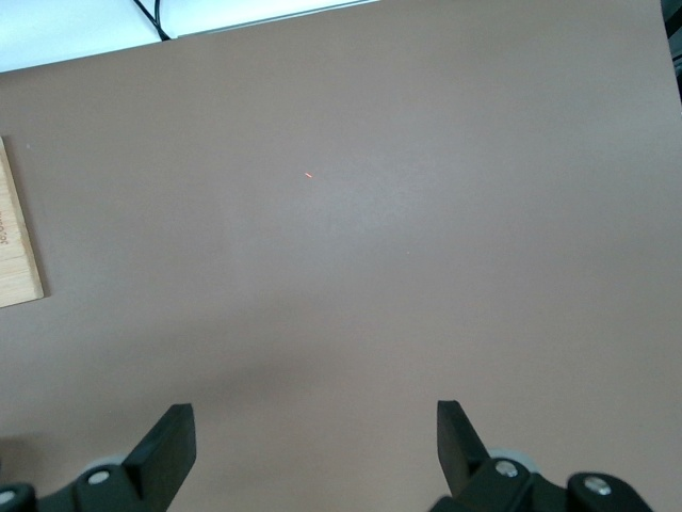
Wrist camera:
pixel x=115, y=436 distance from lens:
608 mm.
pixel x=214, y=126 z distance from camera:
611 mm.
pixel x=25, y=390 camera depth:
595 mm.
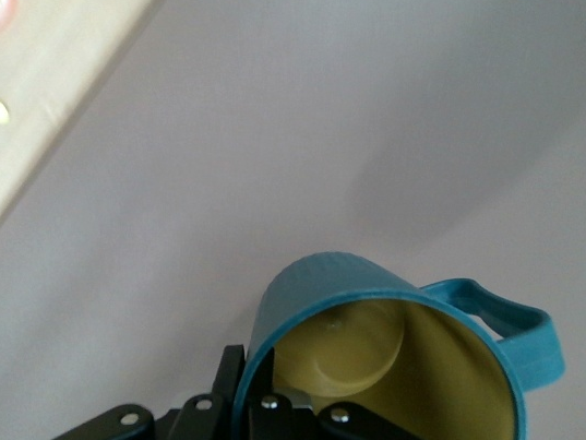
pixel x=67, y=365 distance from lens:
353 mm.
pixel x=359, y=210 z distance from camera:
325 mm.
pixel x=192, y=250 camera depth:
332 mm.
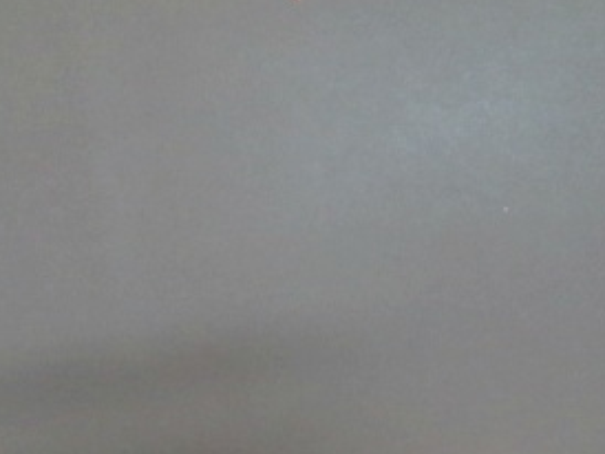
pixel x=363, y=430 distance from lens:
566 mm.
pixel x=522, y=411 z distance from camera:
564 mm.
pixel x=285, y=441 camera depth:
567 mm.
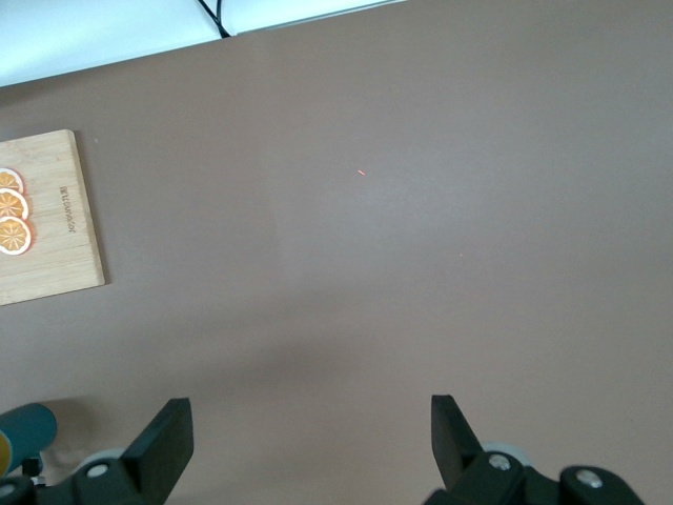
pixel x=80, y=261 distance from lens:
601 mm.
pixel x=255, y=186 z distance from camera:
610 mm.
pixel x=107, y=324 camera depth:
620 mm.
